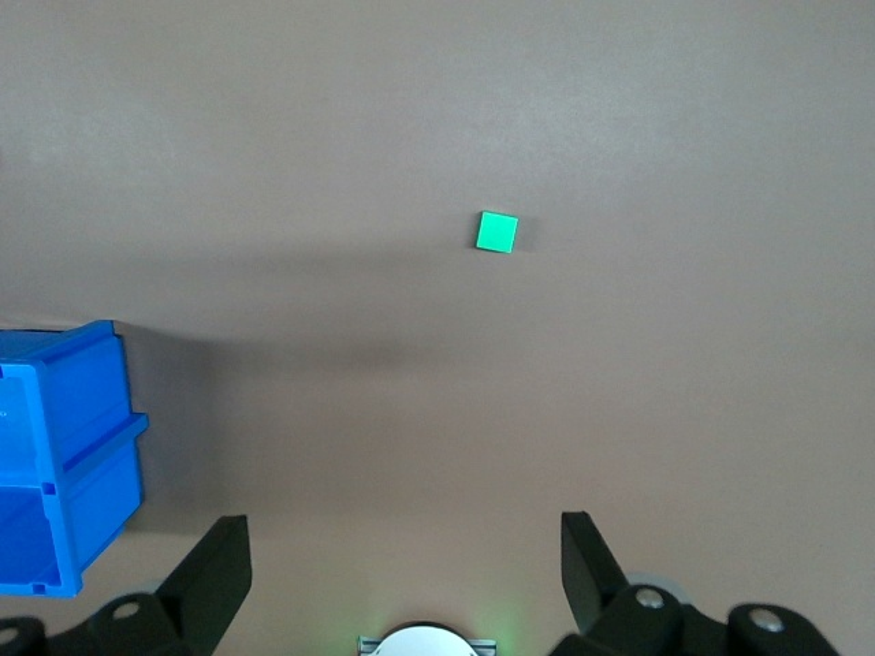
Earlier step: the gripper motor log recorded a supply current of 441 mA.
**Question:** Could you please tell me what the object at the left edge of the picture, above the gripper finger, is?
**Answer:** It is a blue plastic bin.

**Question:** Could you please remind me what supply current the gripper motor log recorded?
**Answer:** 441 mA

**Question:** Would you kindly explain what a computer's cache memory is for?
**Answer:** It keeps frequently used data close to the processor so it can be reached faster.

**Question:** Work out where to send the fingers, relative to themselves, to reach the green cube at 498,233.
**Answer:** Right by 71 millimetres, then up by 113 millimetres, then forward by 373 millimetres

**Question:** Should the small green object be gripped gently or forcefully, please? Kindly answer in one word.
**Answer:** Gently

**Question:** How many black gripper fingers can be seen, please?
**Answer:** Two fingers

